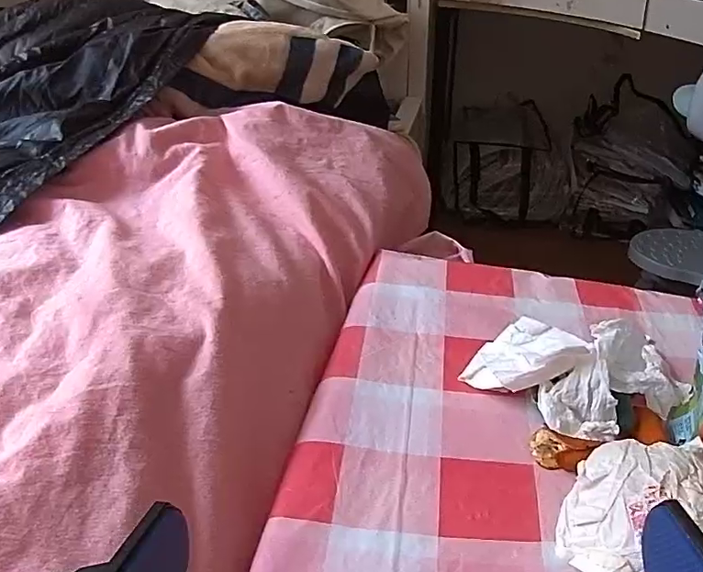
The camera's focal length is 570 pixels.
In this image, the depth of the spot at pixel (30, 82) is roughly 0.59 meters.
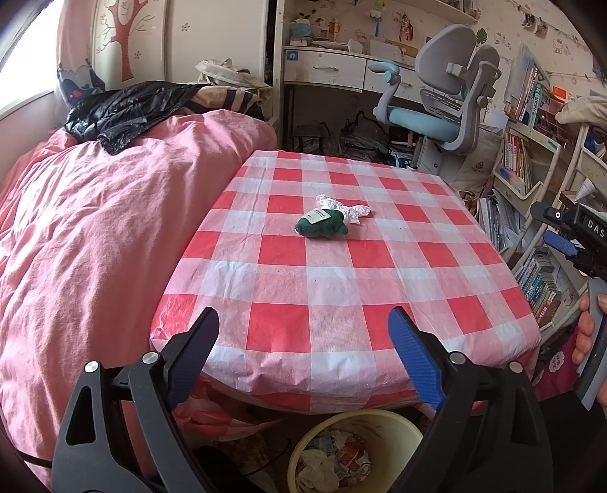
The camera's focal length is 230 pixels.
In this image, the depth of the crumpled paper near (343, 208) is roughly 0.35 meters.
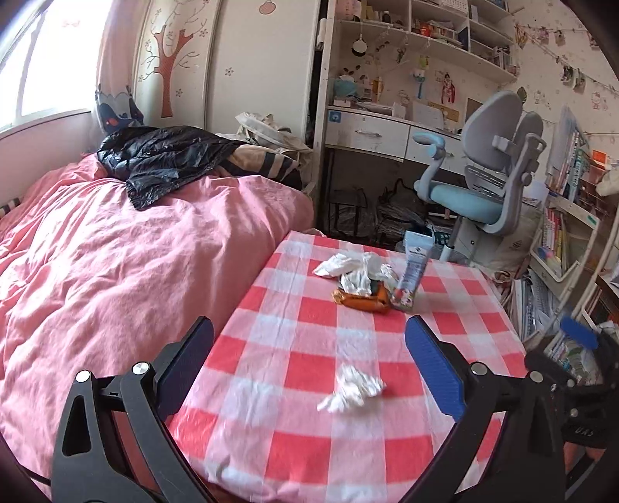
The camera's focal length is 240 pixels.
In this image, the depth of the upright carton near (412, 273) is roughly 0.33 meters.
